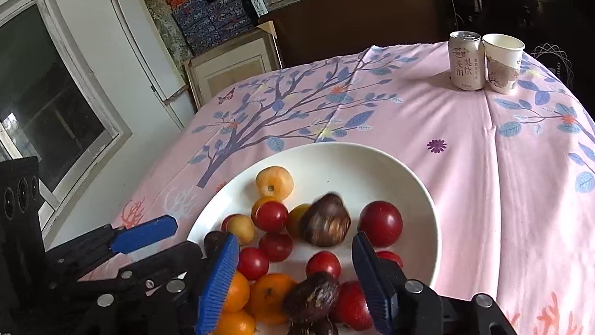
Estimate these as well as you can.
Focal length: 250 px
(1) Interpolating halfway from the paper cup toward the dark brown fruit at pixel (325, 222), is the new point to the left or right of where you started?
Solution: left
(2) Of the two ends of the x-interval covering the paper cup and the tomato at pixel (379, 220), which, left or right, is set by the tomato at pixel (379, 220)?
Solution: left
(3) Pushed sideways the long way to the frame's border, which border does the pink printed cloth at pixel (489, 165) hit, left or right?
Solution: left
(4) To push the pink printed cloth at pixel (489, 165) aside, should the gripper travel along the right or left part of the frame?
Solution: right
